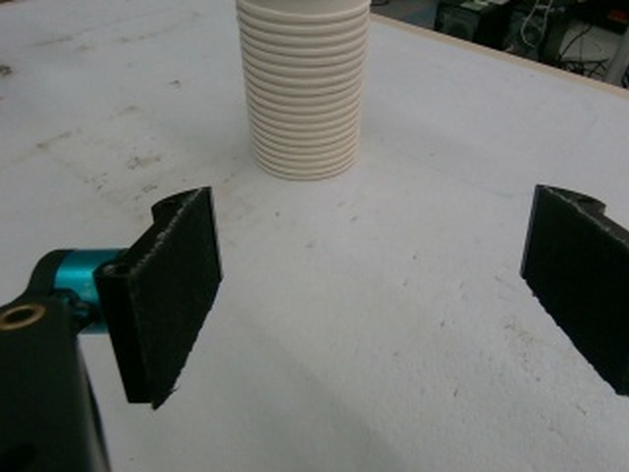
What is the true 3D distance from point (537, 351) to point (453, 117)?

approximately 20.4 centimetres

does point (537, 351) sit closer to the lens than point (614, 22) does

yes

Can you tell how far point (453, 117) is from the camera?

approximately 32.4 centimetres

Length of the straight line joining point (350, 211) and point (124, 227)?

approximately 12.6 centimetres

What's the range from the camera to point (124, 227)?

approximately 23.9 centimetres

